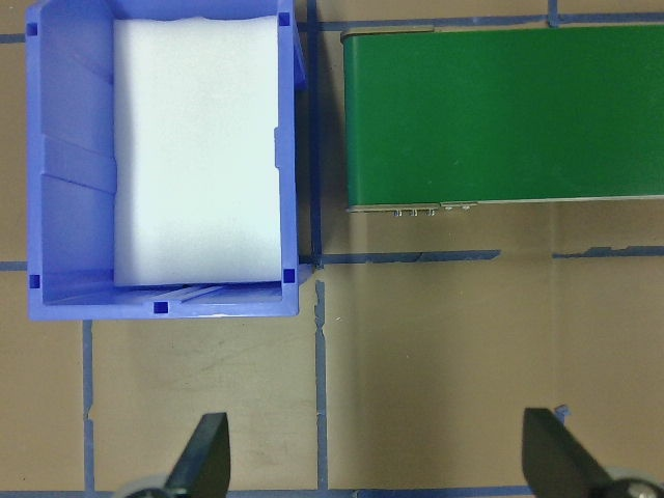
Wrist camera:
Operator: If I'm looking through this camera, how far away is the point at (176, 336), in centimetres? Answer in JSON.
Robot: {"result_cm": 50}
